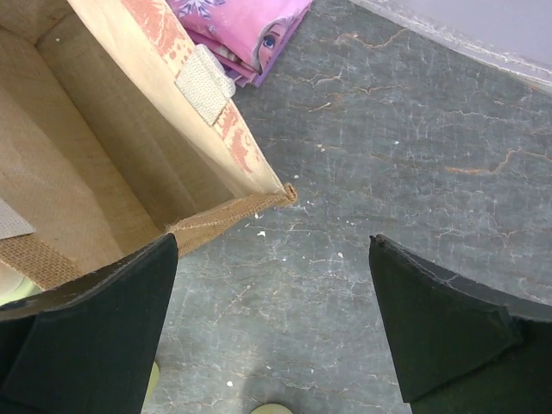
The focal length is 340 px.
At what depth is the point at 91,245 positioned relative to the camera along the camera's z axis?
0.27 m

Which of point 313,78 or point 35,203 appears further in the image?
point 313,78

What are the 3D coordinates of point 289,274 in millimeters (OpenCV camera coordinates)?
(18, 90, 456)

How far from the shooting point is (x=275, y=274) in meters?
0.45

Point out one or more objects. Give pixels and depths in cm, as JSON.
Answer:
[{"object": "pink printed packet", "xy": [246, 26], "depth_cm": 41.8}]

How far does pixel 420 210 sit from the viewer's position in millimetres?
475

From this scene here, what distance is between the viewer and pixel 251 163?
21.6 centimetres

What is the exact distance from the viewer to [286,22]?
1.387ft

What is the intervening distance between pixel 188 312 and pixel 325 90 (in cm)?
35.4

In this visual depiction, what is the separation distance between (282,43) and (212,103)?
27.2 cm

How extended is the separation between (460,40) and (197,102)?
0.44 metres

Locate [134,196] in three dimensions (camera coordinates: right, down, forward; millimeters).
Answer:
(-185, -15, 437)

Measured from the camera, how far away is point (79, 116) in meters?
0.43

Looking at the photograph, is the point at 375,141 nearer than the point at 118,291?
No

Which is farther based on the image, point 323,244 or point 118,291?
point 323,244

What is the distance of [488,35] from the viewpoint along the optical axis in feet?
1.49

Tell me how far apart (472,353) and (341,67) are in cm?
46.1

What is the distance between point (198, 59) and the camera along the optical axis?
0.21 m
